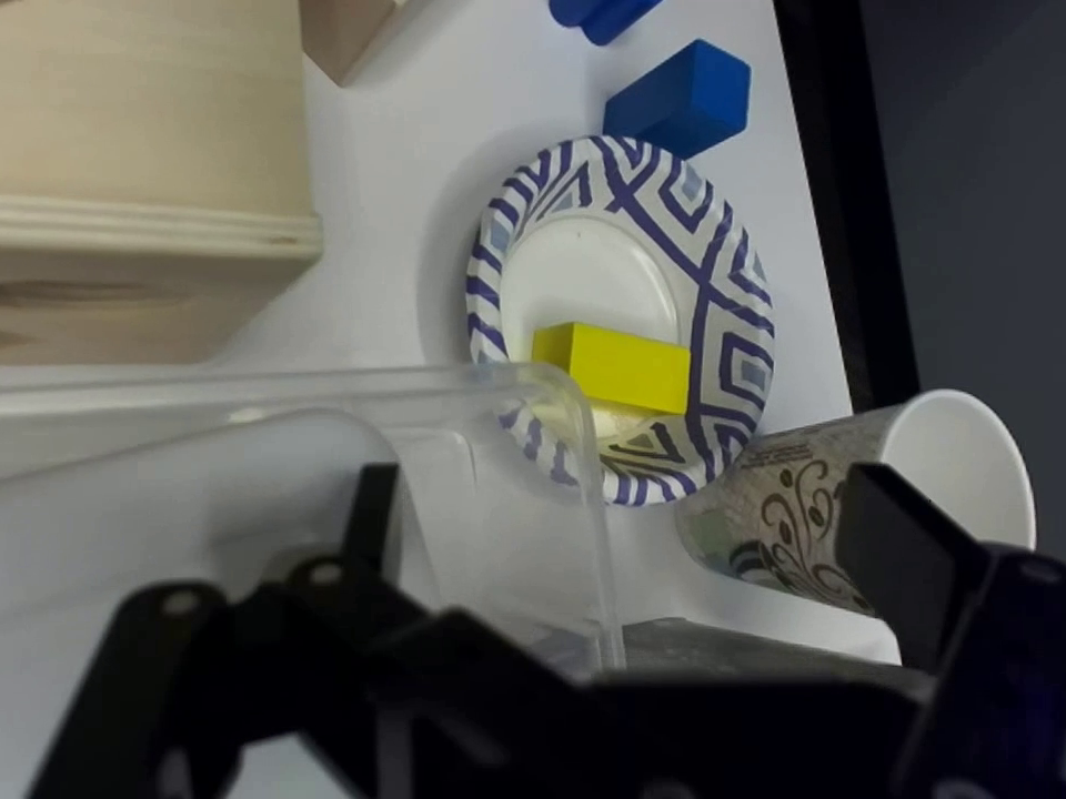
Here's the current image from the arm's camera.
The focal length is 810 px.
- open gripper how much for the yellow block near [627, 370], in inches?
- 1 in
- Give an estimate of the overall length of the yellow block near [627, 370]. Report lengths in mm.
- It comes to about 67 mm.
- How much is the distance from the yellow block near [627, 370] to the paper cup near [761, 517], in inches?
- About 3 in.
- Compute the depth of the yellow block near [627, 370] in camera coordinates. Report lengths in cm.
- 33 cm, roughly.
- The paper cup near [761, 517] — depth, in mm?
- Approximately 318 mm.
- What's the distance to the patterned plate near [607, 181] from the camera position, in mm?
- Approximately 342 mm.
